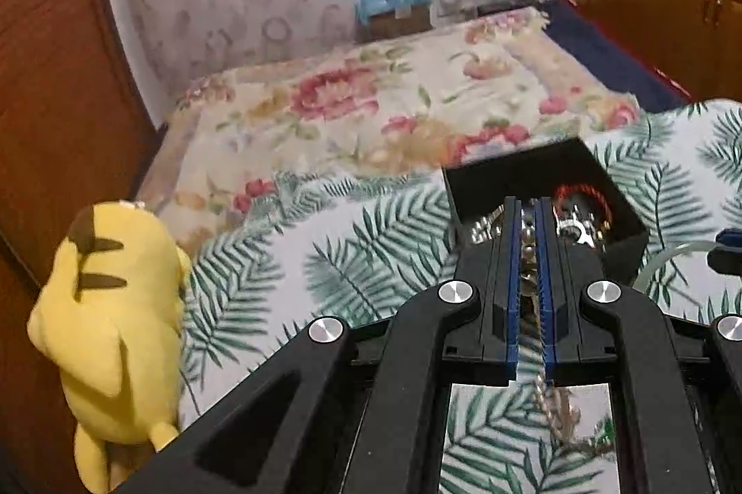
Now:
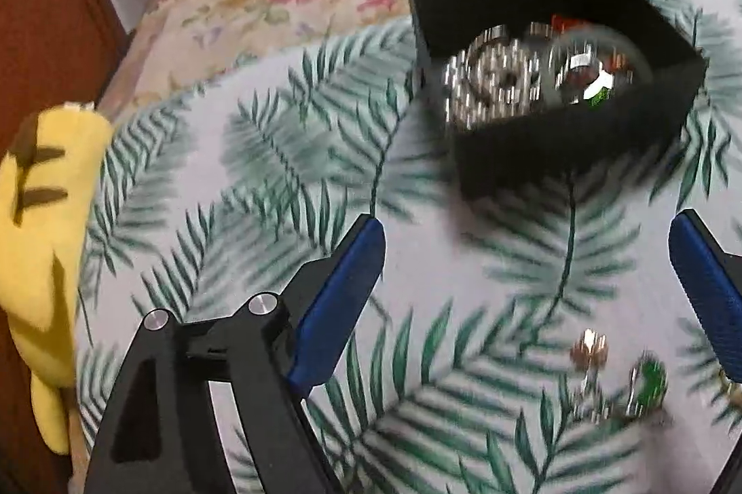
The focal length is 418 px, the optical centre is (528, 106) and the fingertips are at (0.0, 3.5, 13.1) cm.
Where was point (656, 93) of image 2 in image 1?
[617, 253]
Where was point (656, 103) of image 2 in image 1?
[618, 257]
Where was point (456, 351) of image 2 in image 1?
[487, 415]
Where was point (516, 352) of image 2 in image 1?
[524, 415]
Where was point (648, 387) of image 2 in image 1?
[606, 434]
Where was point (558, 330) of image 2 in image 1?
[551, 402]
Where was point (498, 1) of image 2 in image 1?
[509, 179]
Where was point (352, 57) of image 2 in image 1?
[402, 216]
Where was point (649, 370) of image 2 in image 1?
[607, 425]
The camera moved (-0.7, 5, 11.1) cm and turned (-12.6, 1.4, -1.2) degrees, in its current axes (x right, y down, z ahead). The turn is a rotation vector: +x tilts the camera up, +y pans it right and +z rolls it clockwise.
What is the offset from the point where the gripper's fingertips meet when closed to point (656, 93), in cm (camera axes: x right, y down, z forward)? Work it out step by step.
Same point in image 1: (617, 253)
Lens distortion: too large to triangulate
Estimated depth ≈ 18.7 cm
Right of the camera ≈ 5.9 cm
Down from the camera ≈ -0.6 cm
From the fingertips = (right, down, depth) - fingertips = (5.9, -0.6, 18.7) - (0.0, 3.5, 13.1) = (5.9, -4.1, 5.6) cm
Would closing now pinch that exact spot? no
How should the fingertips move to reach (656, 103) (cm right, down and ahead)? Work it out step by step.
Same point in image 1: (618, 257)
Lens distortion: too large to triangulate
Estimated depth ≈ 19.3 cm
Right of the camera ≈ 6.1 cm
Down from the camera ≈ -0.1 cm
From the fingertips = (right, down, depth) - fingertips = (6.1, -0.1, 19.3) - (0.0, 3.5, 13.1) = (6.1, -3.6, 6.2) cm
Would closing now pinch that exact spot? no
